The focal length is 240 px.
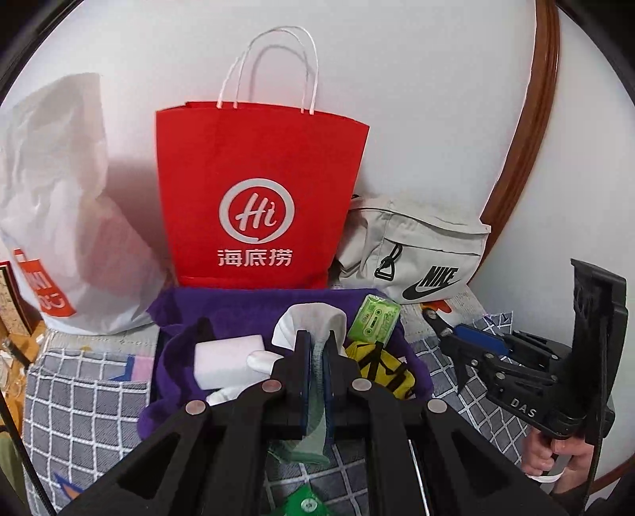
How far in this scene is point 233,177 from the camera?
0.755 feet

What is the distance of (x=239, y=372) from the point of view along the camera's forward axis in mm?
232

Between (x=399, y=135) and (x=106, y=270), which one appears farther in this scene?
(x=399, y=135)

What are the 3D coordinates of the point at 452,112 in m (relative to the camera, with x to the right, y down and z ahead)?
(0.271, -0.318, 0.339)

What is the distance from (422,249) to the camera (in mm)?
366

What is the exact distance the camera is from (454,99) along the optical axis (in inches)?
12.55

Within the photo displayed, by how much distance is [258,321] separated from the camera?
1.114ft

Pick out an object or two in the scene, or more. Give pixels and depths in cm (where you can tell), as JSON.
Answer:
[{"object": "grey Nike pouch", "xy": [417, 254], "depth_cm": 36.9}, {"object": "white sponge block", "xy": [228, 353], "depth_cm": 24.3}, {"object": "purple towel", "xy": [222, 310], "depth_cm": 32.9}, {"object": "green cassette case", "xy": [375, 318], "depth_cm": 33.7}, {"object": "red paper bag", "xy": [258, 191], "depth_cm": 24.8}, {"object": "white plastic bag", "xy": [60, 222]}]

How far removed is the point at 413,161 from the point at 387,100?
13.5 cm

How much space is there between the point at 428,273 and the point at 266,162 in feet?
1.03

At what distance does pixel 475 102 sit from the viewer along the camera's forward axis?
32.4 centimetres

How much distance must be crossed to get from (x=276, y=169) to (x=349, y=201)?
0.329 ft

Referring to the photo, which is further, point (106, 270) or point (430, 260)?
point (430, 260)

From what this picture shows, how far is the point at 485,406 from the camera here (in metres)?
0.28

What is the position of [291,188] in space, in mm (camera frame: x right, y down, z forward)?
(-24, -96, 257)

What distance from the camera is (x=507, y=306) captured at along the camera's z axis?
51.6 cm

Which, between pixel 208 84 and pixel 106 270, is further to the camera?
pixel 208 84

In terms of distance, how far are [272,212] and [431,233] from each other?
26.1 cm
